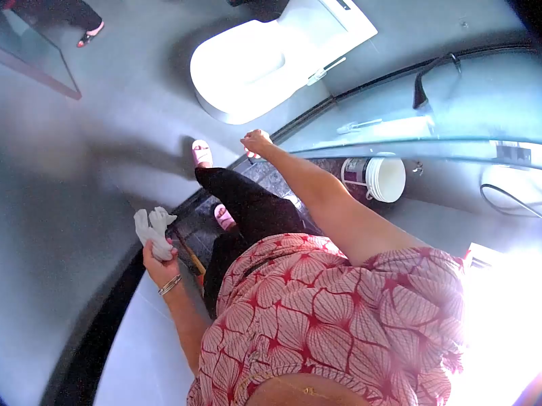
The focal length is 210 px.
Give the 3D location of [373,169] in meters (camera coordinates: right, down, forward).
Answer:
(0.593, -0.190, 1.092)

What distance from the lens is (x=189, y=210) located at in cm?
115.4

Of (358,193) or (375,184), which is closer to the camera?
(375,184)

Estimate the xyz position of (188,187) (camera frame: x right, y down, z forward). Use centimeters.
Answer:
(-46.9, -8.9, 112.2)

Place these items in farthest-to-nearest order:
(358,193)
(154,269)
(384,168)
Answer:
(358,193), (384,168), (154,269)

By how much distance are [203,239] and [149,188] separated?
1.382 feet

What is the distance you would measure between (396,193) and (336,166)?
49.0 cm

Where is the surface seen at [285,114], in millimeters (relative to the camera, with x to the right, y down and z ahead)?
(101, -564, 1242)

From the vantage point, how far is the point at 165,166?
1034mm

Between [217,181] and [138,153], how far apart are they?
57.8cm

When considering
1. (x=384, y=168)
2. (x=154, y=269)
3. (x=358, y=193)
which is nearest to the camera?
(x=154, y=269)

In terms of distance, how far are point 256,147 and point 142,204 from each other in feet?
2.766

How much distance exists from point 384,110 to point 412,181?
0.450 m

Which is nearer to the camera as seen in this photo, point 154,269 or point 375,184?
point 154,269

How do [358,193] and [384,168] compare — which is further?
[358,193]

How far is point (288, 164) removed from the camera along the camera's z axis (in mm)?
396

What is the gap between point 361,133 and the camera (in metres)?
1.112

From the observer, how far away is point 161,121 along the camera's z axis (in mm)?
976

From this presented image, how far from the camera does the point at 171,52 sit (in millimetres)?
869

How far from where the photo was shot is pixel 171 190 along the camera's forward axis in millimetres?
1073

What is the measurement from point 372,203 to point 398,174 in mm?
282

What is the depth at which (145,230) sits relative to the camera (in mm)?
417

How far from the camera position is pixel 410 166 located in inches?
41.70
